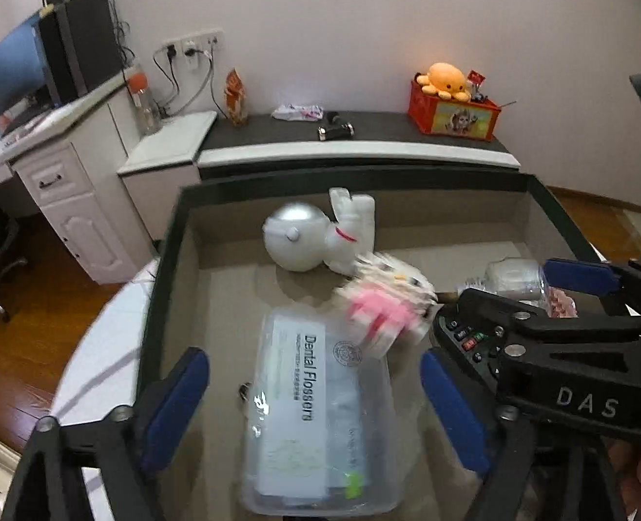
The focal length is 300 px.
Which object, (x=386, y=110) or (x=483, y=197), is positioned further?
(x=386, y=110)

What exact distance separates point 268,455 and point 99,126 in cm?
104.6

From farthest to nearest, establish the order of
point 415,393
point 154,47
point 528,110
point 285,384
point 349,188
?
point 528,110 > point 154,47 > point 349,188 > point 415,393 > point 285,384

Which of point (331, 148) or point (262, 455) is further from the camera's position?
point (331, 148)

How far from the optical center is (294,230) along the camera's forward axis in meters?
0.168

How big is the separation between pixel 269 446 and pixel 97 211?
39.42 inches

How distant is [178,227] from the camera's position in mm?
168

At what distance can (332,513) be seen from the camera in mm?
82

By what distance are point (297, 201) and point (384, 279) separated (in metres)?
0.082

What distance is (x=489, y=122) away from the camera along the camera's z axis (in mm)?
964

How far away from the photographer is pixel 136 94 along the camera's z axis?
2.767ft

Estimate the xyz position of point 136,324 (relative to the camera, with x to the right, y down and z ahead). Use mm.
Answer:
(-127, 43, 176)

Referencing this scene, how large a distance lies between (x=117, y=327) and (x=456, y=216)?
10.70 inches

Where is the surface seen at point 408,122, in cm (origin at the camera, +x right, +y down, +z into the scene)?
(35.4, -55.0, 107.6)

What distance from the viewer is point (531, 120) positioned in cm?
114.0

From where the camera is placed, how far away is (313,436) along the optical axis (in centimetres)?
10.1

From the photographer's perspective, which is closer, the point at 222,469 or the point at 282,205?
the point at 222,469

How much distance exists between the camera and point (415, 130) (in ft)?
3.391

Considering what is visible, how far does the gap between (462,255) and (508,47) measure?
1.344 meters

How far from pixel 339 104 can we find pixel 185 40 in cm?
68.2

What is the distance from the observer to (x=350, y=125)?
0.941 m

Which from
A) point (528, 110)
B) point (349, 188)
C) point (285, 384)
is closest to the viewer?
point (285, 384)

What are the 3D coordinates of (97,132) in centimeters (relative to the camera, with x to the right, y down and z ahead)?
(-70.3, -41.3, 69.5)
